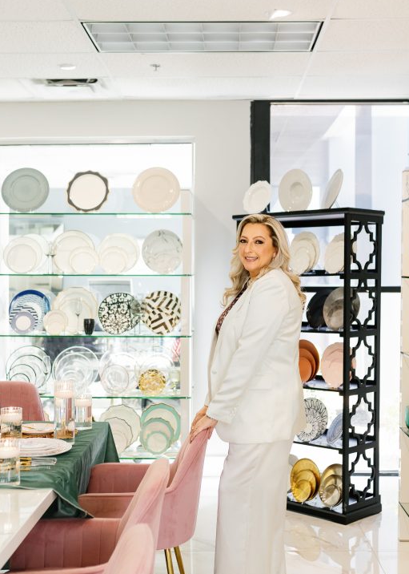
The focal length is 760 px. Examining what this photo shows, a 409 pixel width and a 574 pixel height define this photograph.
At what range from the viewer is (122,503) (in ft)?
10.0

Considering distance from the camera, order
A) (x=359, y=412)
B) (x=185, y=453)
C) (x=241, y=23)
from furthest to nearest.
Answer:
(x=359, y=412) → (x=241, y=23) → (x=185, y=453)

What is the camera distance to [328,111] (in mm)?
5764

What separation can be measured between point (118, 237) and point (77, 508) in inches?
114

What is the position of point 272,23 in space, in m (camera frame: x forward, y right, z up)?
(4.06, 0.35, 1.37)

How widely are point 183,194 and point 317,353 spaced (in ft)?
4.48

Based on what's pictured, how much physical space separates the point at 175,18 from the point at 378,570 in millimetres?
2940

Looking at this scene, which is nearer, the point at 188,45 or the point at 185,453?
the point at 185,453

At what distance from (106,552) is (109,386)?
2.49 meters

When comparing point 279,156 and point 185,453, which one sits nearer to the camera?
point 185,453

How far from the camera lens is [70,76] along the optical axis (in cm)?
496

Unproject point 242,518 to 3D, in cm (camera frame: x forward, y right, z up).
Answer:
(296, 15, -91)

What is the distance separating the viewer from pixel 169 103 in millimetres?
5658

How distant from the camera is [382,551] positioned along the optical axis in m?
3.98

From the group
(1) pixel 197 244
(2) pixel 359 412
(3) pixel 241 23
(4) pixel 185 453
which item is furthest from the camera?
(1) pixel 197 244

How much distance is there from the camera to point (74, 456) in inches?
112

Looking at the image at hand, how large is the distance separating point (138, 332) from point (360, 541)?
6.30 ft

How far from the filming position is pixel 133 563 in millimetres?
1353

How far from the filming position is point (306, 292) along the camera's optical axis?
195 inches

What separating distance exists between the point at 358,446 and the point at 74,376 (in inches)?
74.7

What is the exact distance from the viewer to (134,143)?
5.82m

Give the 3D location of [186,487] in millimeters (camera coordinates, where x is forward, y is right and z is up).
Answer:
(2834, -69, -757)
